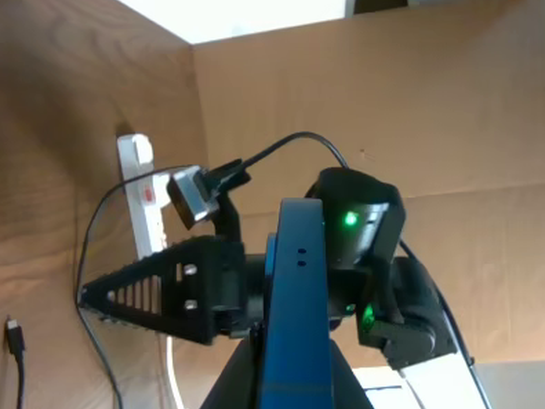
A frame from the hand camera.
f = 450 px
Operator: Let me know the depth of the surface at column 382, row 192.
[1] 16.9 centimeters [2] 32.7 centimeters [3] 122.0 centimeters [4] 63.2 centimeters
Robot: 2
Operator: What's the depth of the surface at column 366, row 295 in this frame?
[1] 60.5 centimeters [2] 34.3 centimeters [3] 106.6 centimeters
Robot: 2
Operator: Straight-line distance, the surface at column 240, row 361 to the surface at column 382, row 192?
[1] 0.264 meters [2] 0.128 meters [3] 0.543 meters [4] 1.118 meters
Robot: 1
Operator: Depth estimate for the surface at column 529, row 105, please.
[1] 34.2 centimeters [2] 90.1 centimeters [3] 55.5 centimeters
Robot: 2
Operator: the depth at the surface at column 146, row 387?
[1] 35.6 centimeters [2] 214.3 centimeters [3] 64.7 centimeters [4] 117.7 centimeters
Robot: 3
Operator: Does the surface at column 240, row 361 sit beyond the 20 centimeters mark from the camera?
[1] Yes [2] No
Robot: 2
